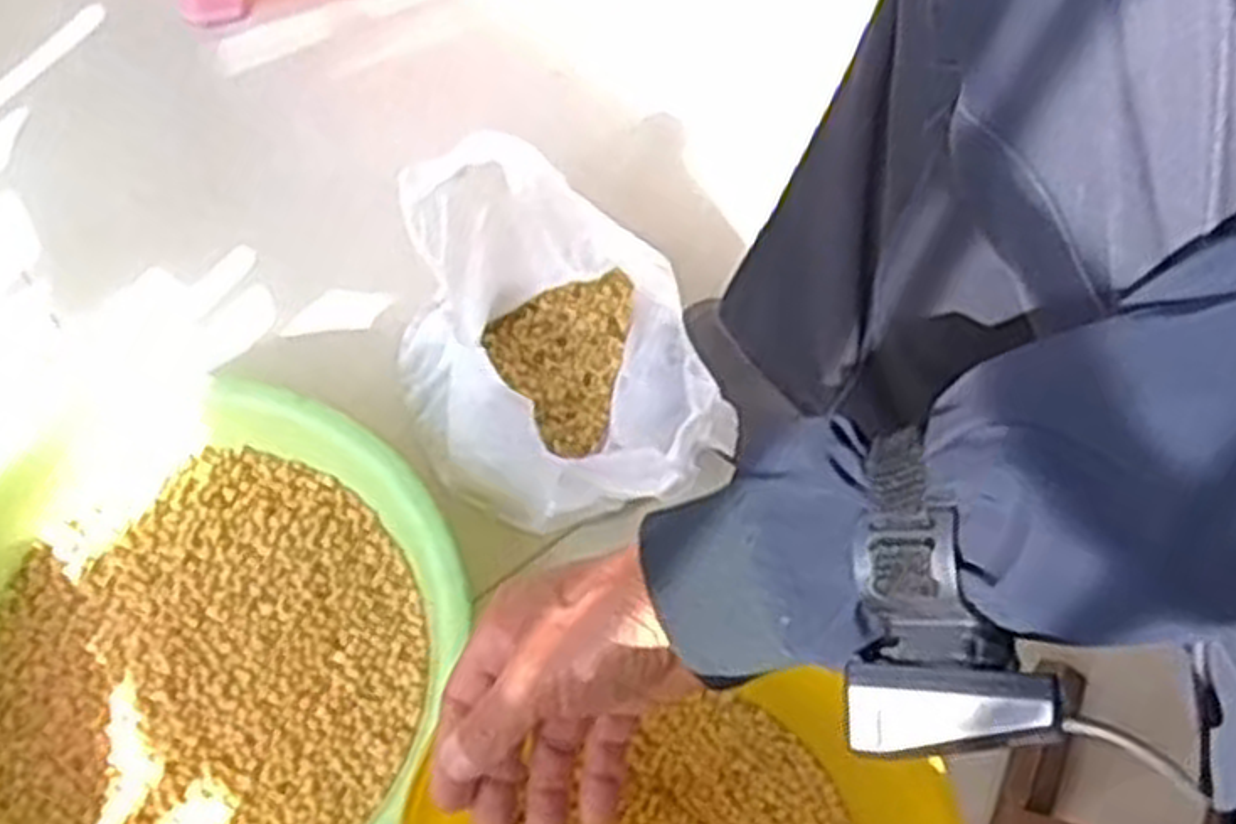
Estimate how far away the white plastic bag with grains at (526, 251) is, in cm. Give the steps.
Opposite edges: (531, 146), (534, 537)
True size ~ 24.8 cm
Apparent size = sqrt((534 - 531)**2 + (537 - 146)**2) = 391 px
Focal length ~ 1240 px
Depth = focal length * true size / apparent size = 1240 * 24.8 / 391 = 78.6 cm
